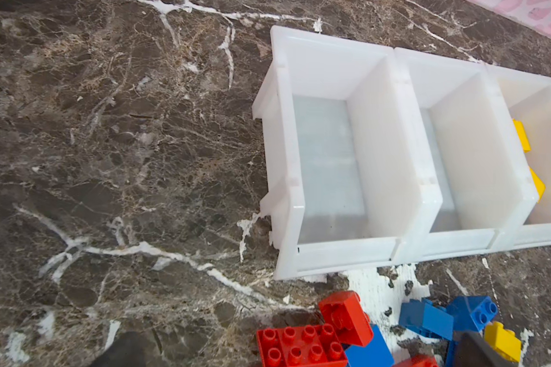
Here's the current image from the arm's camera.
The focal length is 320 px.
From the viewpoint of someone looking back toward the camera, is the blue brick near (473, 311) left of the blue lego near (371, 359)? yes
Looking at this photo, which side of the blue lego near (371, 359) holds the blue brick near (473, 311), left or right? right
